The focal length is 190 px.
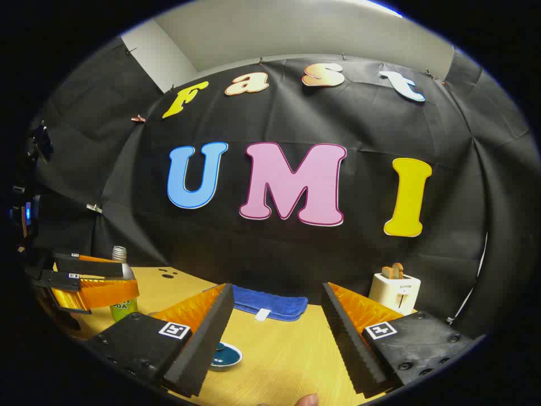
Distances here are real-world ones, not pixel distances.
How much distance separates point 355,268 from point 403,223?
0.791ft

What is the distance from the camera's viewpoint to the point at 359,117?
585 mm

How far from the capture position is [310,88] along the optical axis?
696mm

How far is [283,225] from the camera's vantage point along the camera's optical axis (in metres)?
0.631

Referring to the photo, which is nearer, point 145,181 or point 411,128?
point 411,128

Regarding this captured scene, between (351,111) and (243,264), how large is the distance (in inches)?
32.82

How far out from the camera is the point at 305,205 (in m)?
0.609

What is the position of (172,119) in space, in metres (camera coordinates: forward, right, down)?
(0.976, -0.677, -0.646)

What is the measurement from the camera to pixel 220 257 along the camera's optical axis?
0.710 meters

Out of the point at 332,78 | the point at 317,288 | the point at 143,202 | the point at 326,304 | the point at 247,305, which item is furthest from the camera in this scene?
the point at 143,202

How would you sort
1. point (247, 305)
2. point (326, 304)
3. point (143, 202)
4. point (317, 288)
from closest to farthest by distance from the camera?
point (326, 304) → point (247, 305) → point (317, 288) → point (143, 202)

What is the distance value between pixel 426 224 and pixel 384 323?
60.6cm

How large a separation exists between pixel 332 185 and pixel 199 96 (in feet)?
3.587

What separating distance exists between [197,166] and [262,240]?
50.0cm

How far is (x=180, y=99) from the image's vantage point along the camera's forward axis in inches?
40.31

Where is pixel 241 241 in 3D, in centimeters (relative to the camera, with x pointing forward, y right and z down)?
(68.1, -11.4, 16.7)

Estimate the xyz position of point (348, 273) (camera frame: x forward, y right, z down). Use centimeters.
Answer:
(54.2, 27.0, 27.9)

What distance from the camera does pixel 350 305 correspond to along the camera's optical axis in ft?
0.305

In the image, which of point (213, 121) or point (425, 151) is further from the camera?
point (213, 121)

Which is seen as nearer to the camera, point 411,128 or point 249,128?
point 411,128

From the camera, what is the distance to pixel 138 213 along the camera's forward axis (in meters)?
0.917

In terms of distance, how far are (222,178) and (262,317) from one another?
61.3cm

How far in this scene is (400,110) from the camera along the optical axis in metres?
0.518
